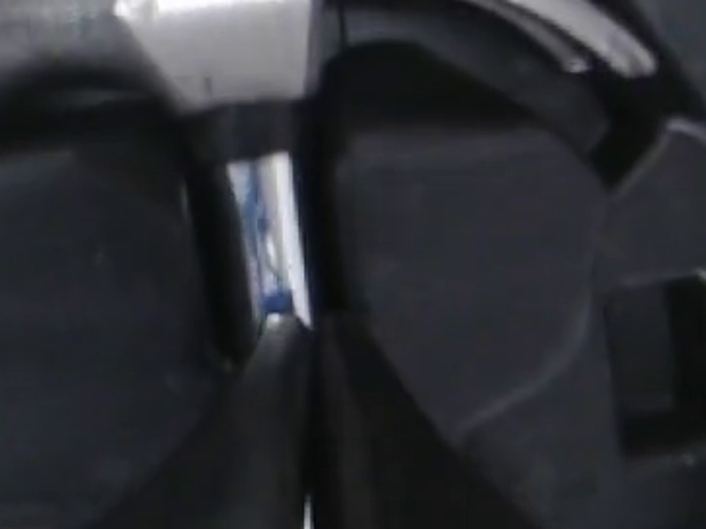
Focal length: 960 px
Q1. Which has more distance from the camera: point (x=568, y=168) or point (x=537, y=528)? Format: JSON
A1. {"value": "point (x=568, y=168)"}

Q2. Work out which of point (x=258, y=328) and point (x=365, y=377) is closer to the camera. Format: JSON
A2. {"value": "point (x=365, y=377)"}

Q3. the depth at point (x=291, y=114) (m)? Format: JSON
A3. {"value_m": 0.123}

